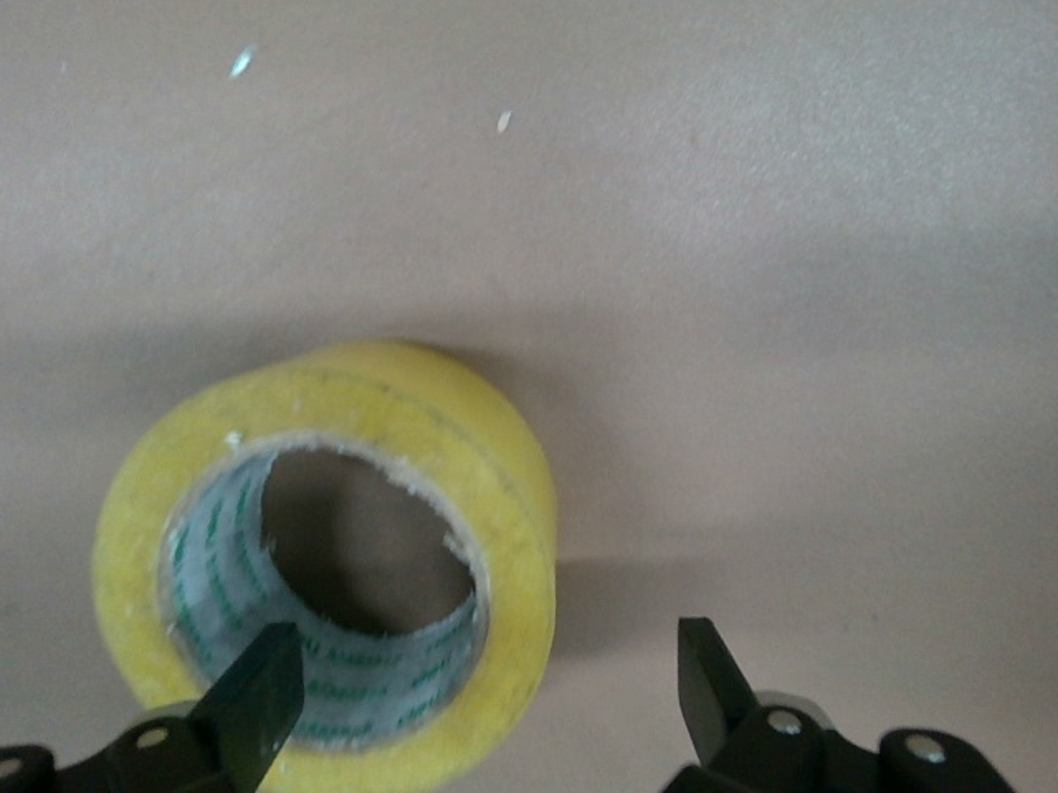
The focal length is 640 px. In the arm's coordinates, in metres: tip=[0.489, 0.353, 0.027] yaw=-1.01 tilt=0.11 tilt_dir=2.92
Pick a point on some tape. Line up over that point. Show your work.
Tape: pixel (405, 709)
Where the gripper would land: (491, 631)
Error right in the image ≈ -0.020 m
Error up in the image ≈ -0.012 m
Image right, in the arm's axes = (cos(yaw), sin(yaw)) = (cos(-1.01), sin(-1.01)) = (0.532, -0.847)
Image up, in the arm's axes = (-sin(yaw), cos(yaw)) = (0.847, 0.532)
Move = error right · image right + error up · image up = -0.020 · (0.532, -0.847) + (-0.012) · (0.847, 0.532) = (-0.021, 0.011) m
Target = tip + move = (0.489, 0.353) + (-0.021, 0.011) = (0.468, 0.364) m
Distance to move = √((-0.021)² + 0.011²) = 0.024 m
Lined up to begin with (within 0.02 m)? 0.024 ≥ 0.02, so no
